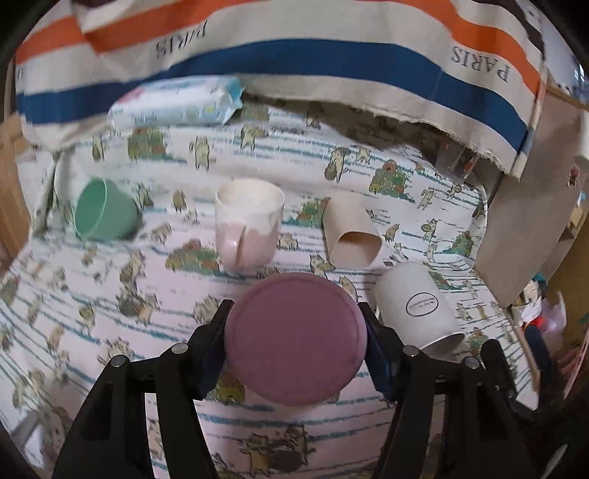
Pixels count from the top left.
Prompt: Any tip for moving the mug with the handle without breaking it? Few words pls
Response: Grip gently, keep upright, don't knock it.

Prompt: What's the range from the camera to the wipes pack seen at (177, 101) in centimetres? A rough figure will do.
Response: The wipes pack seen at (177, 101) appears at a camera distance of 24 cm.

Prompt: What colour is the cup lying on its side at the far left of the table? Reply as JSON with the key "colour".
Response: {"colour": "green"}

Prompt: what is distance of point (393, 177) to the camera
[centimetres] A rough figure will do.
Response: The distance from the camera to point (393, 177) is 35 cm.

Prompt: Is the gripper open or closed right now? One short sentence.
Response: The gripper is closed around a round mauve object.

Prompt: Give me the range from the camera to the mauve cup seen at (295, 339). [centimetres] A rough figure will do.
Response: The mauve cup seen at (295, 339) has a depth from the camera of 9 cm.

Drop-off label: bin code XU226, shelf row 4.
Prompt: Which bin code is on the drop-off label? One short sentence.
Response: The bin code is XU226.

